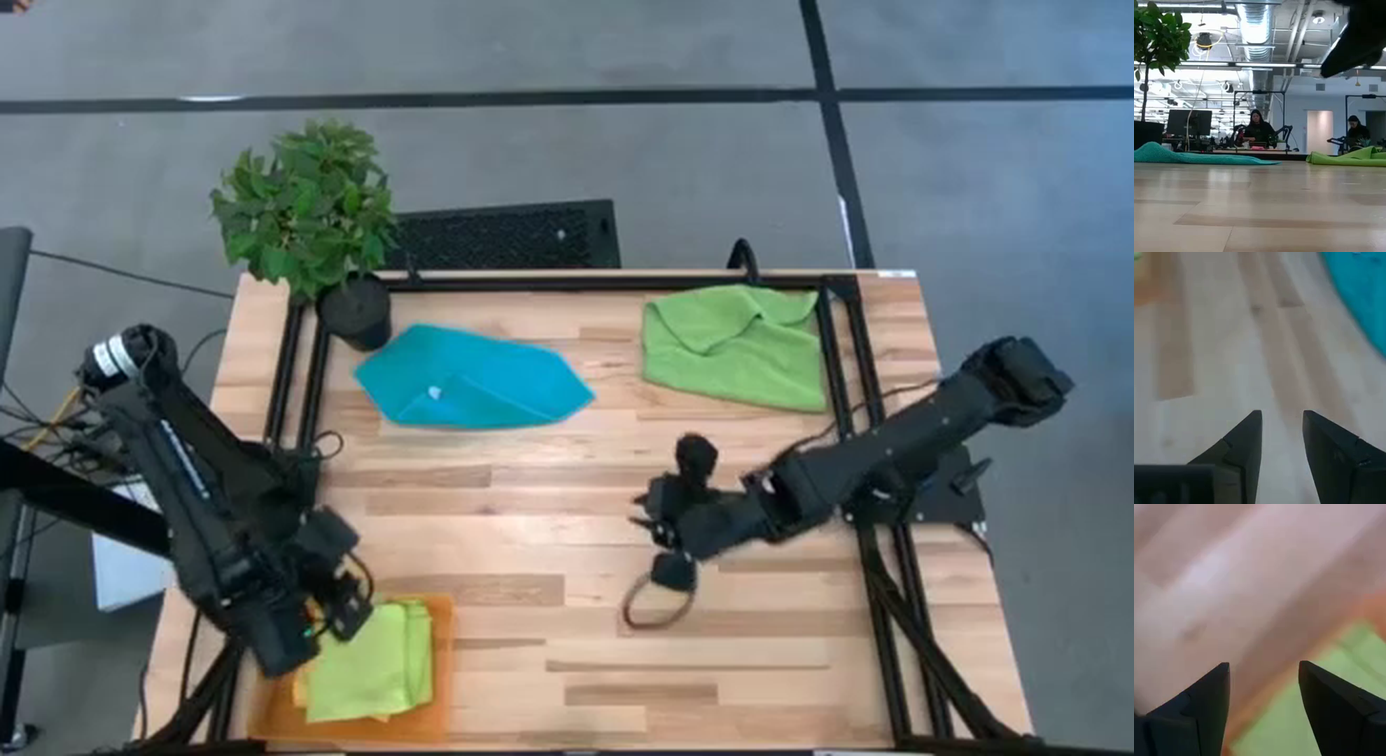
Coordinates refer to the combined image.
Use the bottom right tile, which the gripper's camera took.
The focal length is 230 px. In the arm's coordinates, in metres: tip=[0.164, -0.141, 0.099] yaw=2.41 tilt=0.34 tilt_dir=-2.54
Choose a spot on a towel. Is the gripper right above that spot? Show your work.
Towel: at (1286, 725)
Spot straight below the gripper: (1243, 649)
Gap right in the picture ≈ 0.043 m
Gap up in the picture ≈ -0.078 m
Picture right, in the arm's axes = (cos(yaw), sin(yaw)) = (cos(2.41), sin(2.41)) = (-0.744, 0.668)
Picture up, in the arm's axes = (-sin(yaw), cos(yaw)) = (-0.668, -0.744)
Move = gap right × picture right + gap up × picture up = 0.043 × (-0.744, 0.668) + (-0.078) × (-0.668, -0.744) = (0.020, 0.087) m
Goal = tip + move = (0.164, -0.141) + (0.020, 0.087) = (0.184, -0.054) m
Distance to move = √(0.020² + 0.087²) = 0.089 m
Lined up (within 0.02 m)? 0.089 ≥ 0.02, so no
